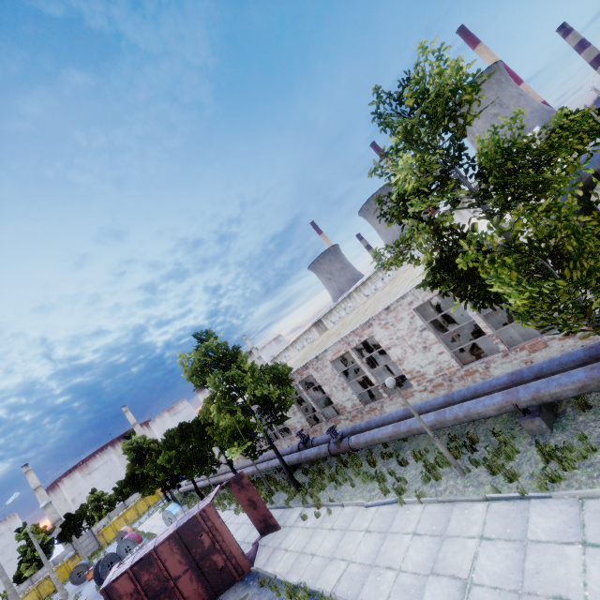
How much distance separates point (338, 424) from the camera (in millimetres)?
18891

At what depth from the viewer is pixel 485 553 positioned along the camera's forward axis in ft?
21.1

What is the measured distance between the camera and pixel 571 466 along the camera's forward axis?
6711 millimetres

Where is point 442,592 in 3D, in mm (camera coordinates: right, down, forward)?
(2974, 6114, 6281)

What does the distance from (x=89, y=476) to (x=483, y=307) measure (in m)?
105

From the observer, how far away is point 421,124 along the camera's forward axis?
6.07 meters

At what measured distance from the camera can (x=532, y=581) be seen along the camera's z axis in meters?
5.41

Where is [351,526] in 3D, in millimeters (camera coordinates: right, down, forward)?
(1764, 7818, 10359)

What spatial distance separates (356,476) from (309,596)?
4882 mm

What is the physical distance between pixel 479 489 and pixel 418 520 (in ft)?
6.32

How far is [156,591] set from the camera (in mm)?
12156

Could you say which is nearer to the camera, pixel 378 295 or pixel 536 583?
pixel 536 583

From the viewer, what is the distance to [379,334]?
14445 millimetres

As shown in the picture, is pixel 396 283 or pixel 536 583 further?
pixel 396 283

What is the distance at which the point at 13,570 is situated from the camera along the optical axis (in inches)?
2591

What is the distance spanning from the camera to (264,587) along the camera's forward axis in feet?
35.0

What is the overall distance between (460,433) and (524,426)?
2702 mm

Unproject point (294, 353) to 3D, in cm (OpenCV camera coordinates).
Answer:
(-95, 991, 5516)

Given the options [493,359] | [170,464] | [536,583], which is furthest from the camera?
[170,464]

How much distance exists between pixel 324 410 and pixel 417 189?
1726 cm

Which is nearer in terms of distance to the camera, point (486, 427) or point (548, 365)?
point (548, 365)

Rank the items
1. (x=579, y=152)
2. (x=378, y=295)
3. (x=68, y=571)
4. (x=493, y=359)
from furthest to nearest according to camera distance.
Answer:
1. (x=68, y=571)
2. (x=378, y=295)
3. (x=493, y=359)
4. (x=579, y=152)

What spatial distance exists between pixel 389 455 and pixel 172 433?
20.4 m
